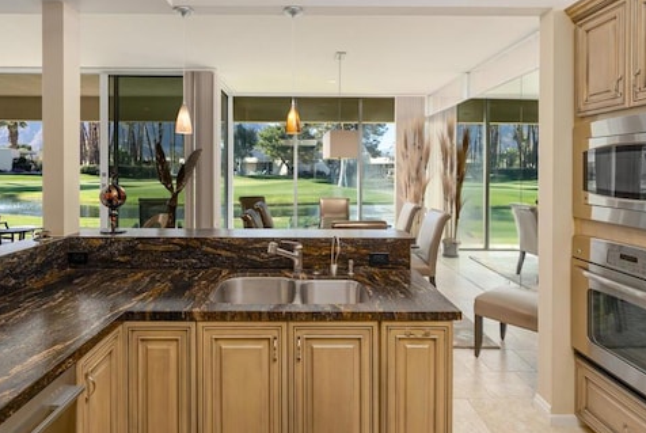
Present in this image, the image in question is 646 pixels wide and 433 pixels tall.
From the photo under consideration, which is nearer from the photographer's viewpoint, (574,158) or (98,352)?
(98,352)

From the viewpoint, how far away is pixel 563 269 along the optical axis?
2.54 meters

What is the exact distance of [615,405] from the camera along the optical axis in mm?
2241

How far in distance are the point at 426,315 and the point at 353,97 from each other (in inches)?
254

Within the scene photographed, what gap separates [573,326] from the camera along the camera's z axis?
2.53m

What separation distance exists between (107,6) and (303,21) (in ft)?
6.04

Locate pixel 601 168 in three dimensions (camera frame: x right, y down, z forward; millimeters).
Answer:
(1363, -239, 2235)

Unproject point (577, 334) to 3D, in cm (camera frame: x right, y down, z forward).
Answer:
(136, 63, 249)

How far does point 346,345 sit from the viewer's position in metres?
1.75

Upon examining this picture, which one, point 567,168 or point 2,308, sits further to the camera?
point 567,168

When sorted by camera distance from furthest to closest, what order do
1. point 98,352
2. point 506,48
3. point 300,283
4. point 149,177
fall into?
point 149,177, point 506,48, point 300,283, point 98,352

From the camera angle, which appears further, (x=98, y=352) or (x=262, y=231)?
(x=262, y=231)

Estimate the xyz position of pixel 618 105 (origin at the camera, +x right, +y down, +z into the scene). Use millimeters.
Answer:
(1383, -530, 2129)

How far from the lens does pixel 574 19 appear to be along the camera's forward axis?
7.85ft

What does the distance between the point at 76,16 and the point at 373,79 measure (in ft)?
15.0

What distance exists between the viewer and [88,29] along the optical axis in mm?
3958

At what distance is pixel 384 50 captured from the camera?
15.8 ft

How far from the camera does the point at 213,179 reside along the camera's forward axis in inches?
228

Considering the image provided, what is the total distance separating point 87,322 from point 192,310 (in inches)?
14.9

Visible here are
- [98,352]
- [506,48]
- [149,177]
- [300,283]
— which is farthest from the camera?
[149,177]

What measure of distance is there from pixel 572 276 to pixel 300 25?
2.95 metres

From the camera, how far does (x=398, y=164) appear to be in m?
7.75

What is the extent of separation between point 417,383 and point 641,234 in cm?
123
